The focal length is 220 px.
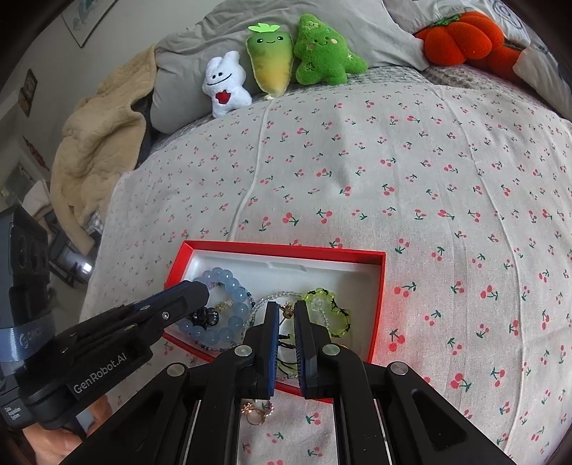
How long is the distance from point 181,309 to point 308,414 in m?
0.119

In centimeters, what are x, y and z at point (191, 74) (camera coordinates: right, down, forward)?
(-27.8, -51.3, 44.0)

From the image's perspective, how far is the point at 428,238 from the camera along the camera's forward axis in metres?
0.160

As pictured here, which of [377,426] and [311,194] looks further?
[311,194]

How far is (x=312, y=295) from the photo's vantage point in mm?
143

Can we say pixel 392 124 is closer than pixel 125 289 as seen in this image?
Yes

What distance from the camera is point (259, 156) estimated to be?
0.296m

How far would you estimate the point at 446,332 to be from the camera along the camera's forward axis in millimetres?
125

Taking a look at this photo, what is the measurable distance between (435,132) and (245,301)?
0.291 m

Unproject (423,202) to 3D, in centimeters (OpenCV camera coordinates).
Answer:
(13.4, -4.8, 18.4)

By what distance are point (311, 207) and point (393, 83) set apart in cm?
28.6

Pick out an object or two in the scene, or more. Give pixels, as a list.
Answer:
- blue bead bracelet (228, 282)
- green bead bracelet (340, 318)
- clear bead bracelet (282, 294)

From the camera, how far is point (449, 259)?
0.480 feet

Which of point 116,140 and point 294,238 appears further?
point 116,140

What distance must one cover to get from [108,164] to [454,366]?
3.433 ft

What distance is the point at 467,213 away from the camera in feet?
0.524

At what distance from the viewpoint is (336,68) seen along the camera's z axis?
0.339 m

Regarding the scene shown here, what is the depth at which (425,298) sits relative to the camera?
0.145m
